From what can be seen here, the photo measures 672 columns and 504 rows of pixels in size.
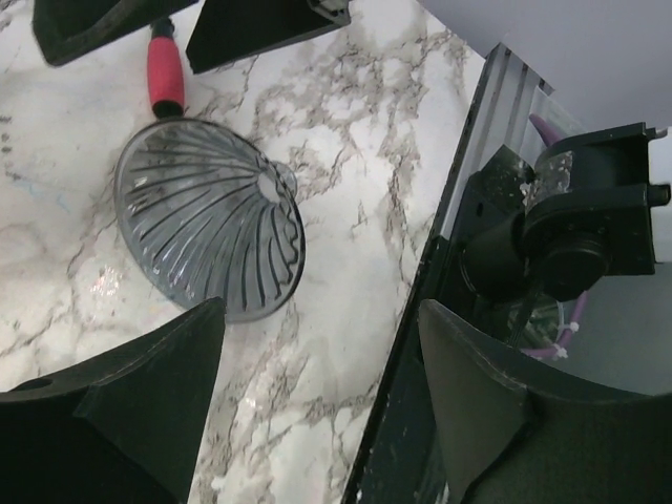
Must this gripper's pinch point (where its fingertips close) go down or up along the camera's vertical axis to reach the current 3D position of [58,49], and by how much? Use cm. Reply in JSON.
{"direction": "up", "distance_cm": 8.7}

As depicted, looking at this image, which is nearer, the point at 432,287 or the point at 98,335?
the point at 98,335

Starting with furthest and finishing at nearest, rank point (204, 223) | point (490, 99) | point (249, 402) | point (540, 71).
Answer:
point (540, 71), point (490, 99), point (204, 223), point (249, 402)

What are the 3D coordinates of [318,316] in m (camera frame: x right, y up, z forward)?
(-0.014, -0.040, 0.277)

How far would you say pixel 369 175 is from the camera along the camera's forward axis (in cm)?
33.8

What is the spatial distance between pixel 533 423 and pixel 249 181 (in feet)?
0.829

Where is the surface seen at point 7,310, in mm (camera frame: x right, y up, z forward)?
(-164, -26, 201)

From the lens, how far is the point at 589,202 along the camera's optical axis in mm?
222

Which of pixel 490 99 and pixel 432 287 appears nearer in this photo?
pixel 432 287

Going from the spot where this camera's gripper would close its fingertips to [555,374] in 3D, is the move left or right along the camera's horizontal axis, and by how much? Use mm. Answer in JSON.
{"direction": "right", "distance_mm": 50}

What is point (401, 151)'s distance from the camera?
1.193 feet

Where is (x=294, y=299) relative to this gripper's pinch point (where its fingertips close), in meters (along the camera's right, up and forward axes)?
(-0.023, -0.009, 0.123)

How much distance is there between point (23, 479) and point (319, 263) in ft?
0.772

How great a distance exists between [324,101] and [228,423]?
0.836 ft

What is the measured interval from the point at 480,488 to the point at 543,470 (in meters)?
0.030

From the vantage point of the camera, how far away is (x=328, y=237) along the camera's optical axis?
300 millimetres

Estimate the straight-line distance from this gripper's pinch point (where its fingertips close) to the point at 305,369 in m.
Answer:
0.124

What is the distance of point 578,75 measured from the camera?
481mm

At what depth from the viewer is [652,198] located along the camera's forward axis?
20.7 cm

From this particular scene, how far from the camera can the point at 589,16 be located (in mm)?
432

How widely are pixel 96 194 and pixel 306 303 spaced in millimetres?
142

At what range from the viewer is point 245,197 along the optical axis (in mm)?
280

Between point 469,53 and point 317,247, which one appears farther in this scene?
point 469,53

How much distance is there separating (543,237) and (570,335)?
179mm

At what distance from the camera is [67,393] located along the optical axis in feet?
0.220

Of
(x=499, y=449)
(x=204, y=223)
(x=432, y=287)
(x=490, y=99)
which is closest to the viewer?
(x=499, y=449)

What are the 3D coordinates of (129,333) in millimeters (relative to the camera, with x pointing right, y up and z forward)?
(-114, -41, 222)
